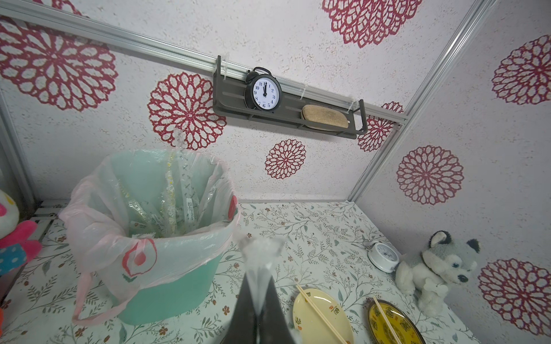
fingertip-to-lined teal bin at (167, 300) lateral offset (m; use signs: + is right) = -0.167
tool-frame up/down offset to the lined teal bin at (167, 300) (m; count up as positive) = -0.260
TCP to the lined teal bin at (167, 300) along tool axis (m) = 0.145
